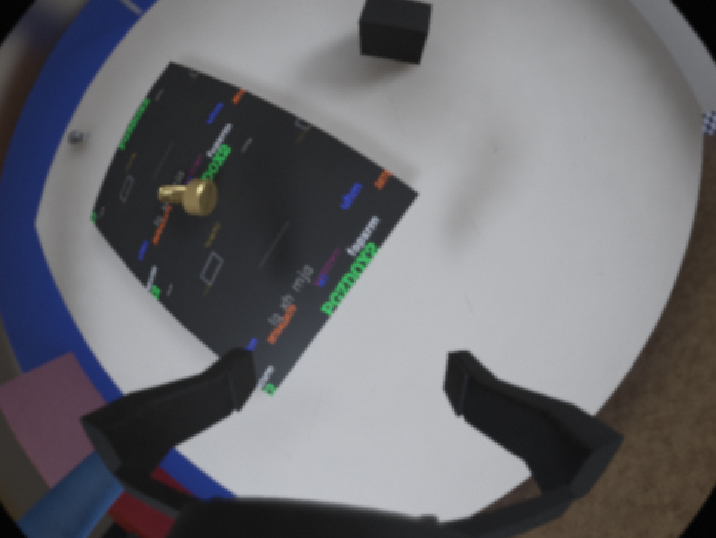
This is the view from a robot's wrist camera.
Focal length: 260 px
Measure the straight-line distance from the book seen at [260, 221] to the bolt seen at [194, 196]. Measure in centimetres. Roughly 4.4 cm.
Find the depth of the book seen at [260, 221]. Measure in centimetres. Around 15.0 cm.
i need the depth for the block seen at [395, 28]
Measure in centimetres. Estimated at 11.5 cm.
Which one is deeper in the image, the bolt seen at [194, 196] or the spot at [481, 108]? It would be the spot at [481, 108].
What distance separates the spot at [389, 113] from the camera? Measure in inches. Around 6.2 in.
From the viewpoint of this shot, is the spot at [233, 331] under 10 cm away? No
